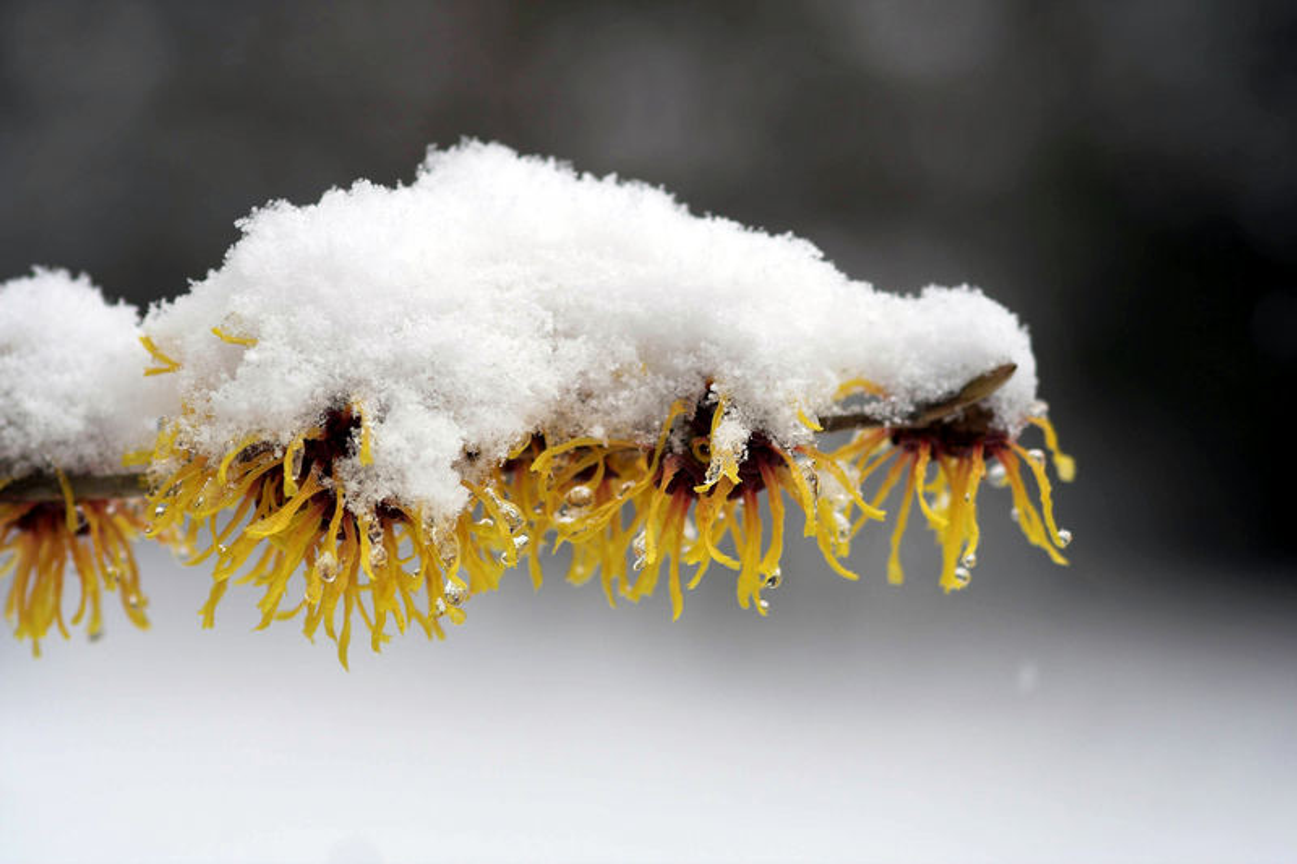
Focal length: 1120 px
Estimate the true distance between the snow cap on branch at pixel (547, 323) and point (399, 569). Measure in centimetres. 3.3 cm
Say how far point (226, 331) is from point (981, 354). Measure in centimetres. 9.5 cm
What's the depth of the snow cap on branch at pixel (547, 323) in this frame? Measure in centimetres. 13.2 cm
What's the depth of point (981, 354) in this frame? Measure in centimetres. 14.9 cm
